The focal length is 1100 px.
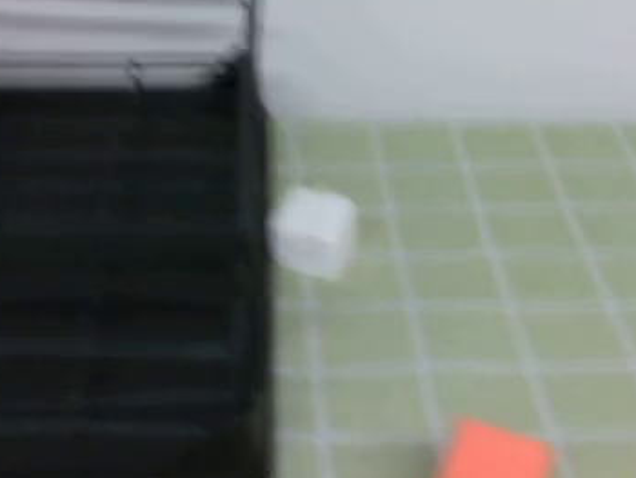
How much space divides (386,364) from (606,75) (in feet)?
0.95

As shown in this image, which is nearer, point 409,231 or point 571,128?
point 409,231

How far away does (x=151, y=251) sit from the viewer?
0.38 m

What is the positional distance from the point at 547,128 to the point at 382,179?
0.13 m

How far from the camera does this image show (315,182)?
0.64m

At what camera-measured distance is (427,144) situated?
0.68m

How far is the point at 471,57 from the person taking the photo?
69.9cm

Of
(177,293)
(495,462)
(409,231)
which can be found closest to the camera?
(495,462)

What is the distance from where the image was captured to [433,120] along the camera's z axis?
2.303 feet

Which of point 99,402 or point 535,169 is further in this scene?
point 535,169

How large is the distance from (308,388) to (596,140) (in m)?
0.29

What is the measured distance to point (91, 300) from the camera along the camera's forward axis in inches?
20.61

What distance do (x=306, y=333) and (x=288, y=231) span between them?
0.06 meters

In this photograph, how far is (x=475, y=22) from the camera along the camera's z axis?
2.246 ft

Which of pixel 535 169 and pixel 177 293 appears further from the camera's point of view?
pixel 535 169

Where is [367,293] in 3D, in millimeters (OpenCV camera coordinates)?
(26, 28, 568)

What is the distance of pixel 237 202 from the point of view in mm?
593

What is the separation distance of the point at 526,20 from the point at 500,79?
4.2cm

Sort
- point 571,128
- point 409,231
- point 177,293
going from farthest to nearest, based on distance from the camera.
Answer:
point 571,128, point 409,231, point 177,293

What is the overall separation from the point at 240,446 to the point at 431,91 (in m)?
0.34

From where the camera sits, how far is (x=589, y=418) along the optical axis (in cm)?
51.3

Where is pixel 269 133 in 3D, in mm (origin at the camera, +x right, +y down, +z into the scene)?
(-30, -65, 675)

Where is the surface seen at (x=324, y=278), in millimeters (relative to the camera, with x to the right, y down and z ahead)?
(3, 21, 574)
